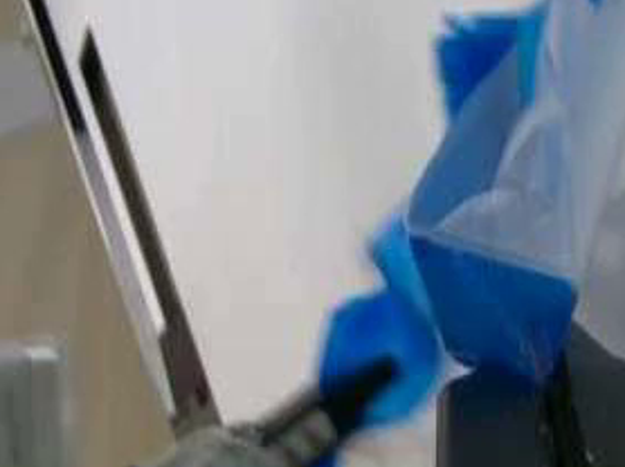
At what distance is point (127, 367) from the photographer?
2261mm

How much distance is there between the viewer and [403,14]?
0.537m

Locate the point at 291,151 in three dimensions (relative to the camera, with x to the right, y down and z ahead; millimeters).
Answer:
(-17, -55, 705)

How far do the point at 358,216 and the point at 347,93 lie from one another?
78 millimetres

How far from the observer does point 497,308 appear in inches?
4.75

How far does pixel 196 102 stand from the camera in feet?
2.779

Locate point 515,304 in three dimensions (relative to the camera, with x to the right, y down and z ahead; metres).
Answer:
(0.034, 0.009, 0.119)

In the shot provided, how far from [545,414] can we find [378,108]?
0.476 meters

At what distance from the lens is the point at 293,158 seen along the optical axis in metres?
0.704

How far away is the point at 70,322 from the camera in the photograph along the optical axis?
222.9 centimetres

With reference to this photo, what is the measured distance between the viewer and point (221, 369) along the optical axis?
3.104 ft

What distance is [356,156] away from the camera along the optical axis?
62.0 cm

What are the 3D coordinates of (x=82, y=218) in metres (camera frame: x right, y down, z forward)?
(-0.657, -0.022, 2.320)

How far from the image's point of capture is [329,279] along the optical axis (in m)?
0.693
